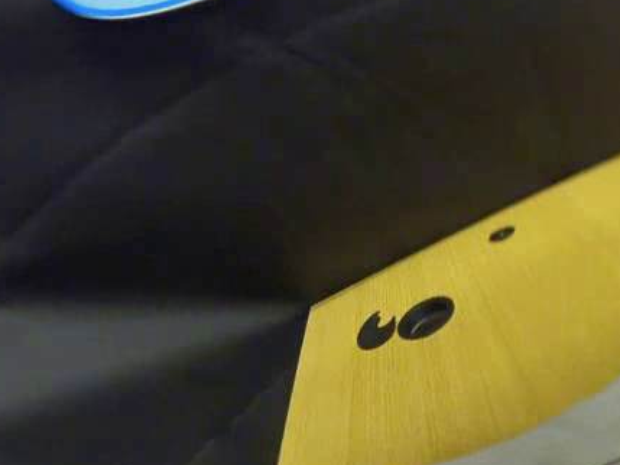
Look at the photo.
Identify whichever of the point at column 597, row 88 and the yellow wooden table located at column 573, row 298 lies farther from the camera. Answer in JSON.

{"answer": "point at column 597, row 88"}

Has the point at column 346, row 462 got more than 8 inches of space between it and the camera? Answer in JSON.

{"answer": true}

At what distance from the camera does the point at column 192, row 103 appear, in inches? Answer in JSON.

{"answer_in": 14.7}

